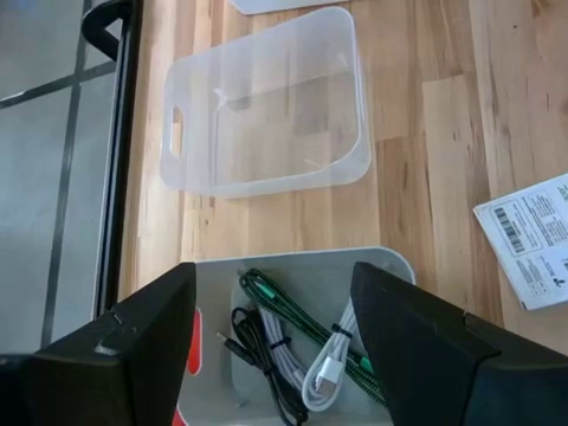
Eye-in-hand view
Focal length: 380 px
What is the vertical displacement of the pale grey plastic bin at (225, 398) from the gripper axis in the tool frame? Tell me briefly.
It's 0.233 m down.

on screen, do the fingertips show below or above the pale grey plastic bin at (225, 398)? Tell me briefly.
In the photo, the fingertips are above the pale grey plastic bin at (225, 398).

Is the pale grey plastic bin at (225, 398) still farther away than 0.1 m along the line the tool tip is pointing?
yes

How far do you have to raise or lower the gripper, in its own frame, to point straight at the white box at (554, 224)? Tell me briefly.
It's 0.043 m down.

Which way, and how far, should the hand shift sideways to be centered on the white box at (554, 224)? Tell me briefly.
0.211 m right, approximately.

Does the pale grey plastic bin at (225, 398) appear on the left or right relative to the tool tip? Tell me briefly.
Left!

